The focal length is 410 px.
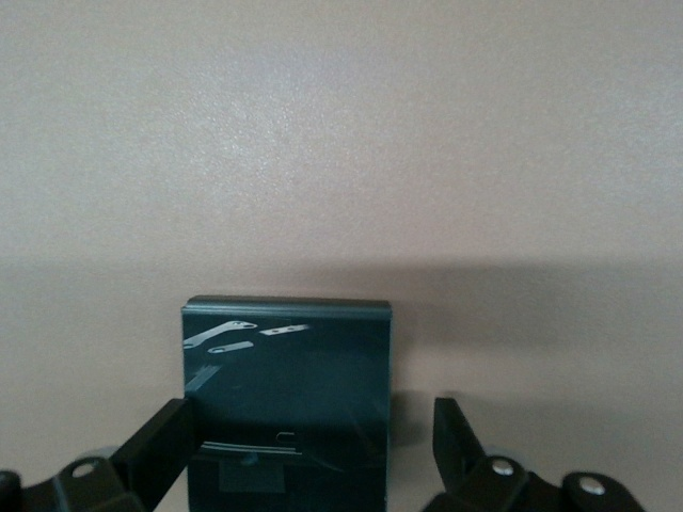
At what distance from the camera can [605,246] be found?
0.476 feet

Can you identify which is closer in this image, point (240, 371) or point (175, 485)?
point (240, 371)

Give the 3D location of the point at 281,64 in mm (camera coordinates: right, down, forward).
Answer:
(-22, -69, 146)

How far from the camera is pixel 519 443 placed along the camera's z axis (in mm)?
154

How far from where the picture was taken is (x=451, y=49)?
14.2cm

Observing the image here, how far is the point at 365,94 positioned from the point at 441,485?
14.9 cm

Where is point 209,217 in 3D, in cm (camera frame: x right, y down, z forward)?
(-5.0, -1.5, 15.3)

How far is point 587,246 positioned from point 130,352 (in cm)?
17.5

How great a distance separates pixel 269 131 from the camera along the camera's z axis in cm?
14.9

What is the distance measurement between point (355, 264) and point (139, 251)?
3.24 inches

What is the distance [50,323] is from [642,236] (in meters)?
0.22

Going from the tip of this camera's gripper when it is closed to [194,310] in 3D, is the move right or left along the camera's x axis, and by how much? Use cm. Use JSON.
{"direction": "left", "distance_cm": 4.0}

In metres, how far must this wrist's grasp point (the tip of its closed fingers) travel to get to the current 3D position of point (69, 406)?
0.10

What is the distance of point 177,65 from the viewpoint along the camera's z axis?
5.85 inches

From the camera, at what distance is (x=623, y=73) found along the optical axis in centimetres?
13.9

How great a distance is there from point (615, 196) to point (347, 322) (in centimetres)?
10.3

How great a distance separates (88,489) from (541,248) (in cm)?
15.2

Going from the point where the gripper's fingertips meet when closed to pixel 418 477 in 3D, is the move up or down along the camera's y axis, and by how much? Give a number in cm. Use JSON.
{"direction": "down", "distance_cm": 2.5}

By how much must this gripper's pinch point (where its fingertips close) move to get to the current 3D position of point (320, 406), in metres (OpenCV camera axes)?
(0.003, -0.008, -0.022)

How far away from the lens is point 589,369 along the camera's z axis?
150 mm

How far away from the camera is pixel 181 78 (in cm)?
14.9

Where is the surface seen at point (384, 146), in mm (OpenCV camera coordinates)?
(14, -39, 147)

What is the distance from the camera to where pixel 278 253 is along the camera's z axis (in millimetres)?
153

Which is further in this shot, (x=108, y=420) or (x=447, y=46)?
(x=108, y=420)
